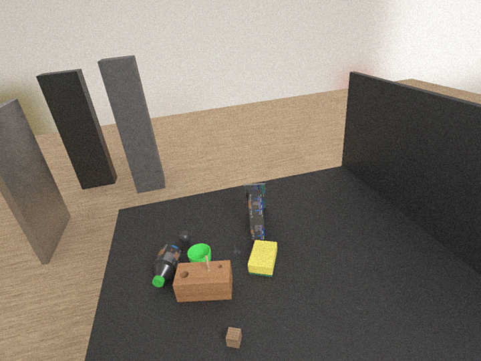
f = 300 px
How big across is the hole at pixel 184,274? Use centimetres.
2.3 centimeters
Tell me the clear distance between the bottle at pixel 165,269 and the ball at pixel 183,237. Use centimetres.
5.0 centimeters
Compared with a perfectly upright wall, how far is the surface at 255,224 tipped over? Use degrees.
0 deg
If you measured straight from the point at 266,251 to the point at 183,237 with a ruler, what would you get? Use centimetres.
27.6 centimeters
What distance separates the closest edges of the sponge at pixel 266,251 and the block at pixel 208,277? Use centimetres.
4.6 centimeters
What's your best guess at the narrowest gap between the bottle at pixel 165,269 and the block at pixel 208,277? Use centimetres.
1.9 centimeters
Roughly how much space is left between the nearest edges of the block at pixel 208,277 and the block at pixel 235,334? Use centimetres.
9.7 centimeters
